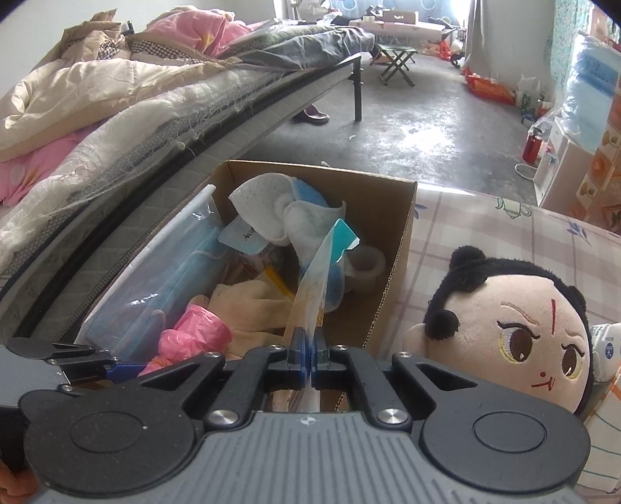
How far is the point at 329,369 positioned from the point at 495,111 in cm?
216.6

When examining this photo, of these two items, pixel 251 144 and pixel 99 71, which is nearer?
pixel 99 71

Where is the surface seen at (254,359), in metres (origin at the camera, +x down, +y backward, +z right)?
(0.030, -0.086, -0.017)

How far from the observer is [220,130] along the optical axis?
638 mm

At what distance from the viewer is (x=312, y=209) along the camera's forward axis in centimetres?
27.0

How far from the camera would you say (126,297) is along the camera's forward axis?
0.704ft

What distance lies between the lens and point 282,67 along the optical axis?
67.7 centimetres

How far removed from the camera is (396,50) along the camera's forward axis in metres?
1.606

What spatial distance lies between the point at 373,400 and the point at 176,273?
0.250 metres

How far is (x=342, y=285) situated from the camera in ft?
0.891

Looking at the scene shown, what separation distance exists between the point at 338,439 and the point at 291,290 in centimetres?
25.7

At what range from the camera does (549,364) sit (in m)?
0.126

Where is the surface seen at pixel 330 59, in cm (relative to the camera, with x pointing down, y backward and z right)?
(-71.2, -81.6, 7.4)

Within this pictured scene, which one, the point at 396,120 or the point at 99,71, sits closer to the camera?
the point at 99,71

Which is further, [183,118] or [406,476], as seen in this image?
[183,118]

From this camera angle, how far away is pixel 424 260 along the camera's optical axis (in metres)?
0.316

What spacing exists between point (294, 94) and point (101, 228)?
2.526 ft

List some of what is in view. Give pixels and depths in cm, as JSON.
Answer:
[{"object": "plush doll", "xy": [523, 333], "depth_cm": 14.1}]
